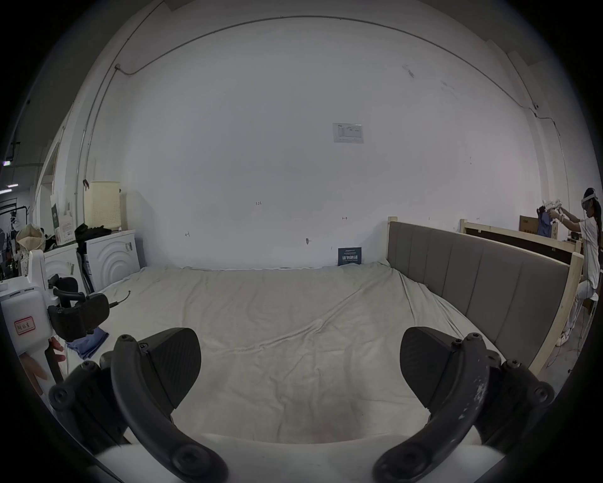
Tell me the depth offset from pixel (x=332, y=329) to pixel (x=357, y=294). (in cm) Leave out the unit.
21.8
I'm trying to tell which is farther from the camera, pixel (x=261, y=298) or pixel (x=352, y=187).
pixel (x=352, y=187)
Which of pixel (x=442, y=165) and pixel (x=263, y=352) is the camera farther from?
pixel (x=442, y=165)
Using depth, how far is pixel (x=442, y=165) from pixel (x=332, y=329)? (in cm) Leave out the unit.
158.0
